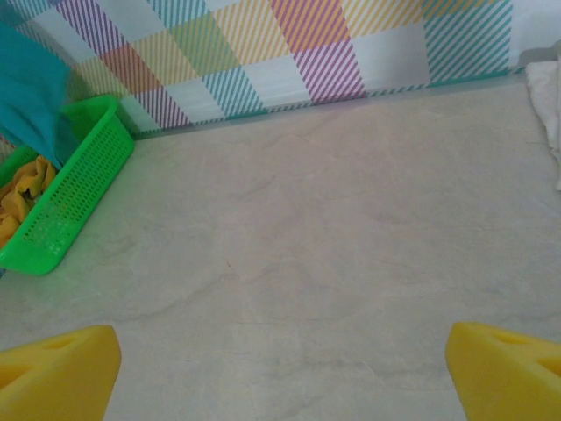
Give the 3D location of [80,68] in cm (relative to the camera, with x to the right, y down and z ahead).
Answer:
(-37.2, -27.1, 64.7)

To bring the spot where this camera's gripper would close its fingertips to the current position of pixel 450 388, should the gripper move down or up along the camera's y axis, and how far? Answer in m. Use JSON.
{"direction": "down", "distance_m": 0.100}

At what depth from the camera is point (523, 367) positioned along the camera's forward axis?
66mm

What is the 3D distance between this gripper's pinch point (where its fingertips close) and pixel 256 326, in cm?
28.1

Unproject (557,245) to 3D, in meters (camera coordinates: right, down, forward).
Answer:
(0.233, 0.028, 0.283)

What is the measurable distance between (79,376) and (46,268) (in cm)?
59.8

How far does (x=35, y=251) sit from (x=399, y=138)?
56.1 centimetres

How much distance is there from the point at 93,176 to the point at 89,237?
0.358ft

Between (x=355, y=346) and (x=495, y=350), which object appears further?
(x=355, y=346)

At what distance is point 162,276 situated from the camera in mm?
462

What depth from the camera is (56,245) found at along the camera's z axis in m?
0.570

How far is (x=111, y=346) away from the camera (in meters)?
0.092

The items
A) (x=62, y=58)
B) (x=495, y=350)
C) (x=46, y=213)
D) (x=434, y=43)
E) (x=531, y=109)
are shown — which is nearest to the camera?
(x=495, y=350)

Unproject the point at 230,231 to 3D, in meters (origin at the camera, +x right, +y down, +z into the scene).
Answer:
(-0.060, 0.027, 0.454)

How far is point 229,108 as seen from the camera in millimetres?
619

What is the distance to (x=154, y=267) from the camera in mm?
479

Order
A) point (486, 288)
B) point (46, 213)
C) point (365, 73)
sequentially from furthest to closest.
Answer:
point (46, 213)
point (365, 73)
point (486, 288)

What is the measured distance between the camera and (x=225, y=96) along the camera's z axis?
0.597 m

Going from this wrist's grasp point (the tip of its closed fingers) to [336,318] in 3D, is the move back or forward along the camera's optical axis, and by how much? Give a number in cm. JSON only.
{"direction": "forward", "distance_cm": 23.6}

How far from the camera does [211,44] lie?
515 millimetres

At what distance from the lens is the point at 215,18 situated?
0.478 metres

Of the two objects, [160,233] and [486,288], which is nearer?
[486,288]

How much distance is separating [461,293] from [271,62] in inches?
15.83

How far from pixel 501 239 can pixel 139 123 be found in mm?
688

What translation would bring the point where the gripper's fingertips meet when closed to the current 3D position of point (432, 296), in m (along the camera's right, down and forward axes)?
(0.136, 0.040, 0.209)

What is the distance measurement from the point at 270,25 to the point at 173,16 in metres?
0.148

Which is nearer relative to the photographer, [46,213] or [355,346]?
[355,346]
